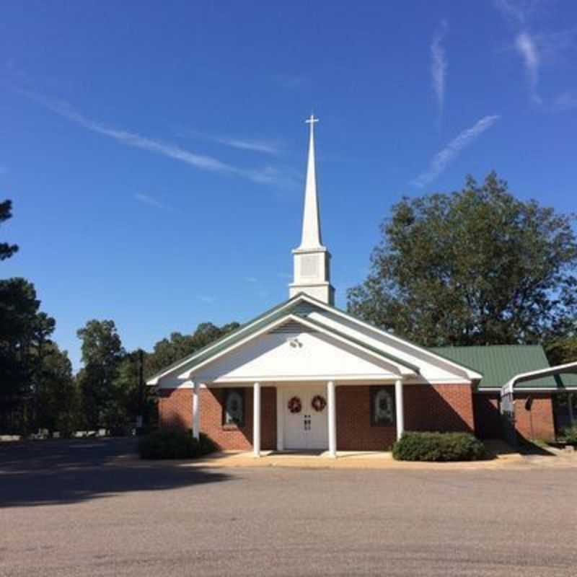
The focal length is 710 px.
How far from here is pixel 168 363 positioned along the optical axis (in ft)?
262

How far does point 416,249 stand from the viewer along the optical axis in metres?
46.4

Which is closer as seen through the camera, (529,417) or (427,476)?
(427,476)

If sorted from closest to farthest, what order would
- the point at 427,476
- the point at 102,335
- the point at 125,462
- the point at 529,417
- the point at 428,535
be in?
the point at 428,535
the point at 427,476
the point at 125,462
the point at 529,417
the point at 102,335

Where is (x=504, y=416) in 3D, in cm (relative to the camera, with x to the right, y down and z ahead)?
(861, 510, 2833)

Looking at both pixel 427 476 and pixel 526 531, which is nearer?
pixel 526 531

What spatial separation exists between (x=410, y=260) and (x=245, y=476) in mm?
31865

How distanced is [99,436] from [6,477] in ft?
117

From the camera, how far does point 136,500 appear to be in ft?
41.0

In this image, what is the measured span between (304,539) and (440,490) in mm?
6197

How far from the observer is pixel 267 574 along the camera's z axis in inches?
269

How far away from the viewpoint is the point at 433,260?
46.2 m

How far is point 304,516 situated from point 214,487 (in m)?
4.65

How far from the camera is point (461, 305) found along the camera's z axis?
149 ft

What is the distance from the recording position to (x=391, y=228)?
48.5 metres

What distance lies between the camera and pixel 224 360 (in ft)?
79.5

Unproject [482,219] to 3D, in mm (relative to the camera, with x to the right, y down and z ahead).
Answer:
(12346, -4375, 45125)

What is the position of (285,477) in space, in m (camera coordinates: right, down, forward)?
(-0.06, 4.50, 16.95)

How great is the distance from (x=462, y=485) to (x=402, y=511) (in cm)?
444

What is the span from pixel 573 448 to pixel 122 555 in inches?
868

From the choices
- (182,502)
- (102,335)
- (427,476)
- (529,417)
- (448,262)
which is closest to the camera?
(182,502)

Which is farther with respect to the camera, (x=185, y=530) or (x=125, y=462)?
(x=125, y=462)

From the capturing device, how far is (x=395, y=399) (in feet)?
80.5
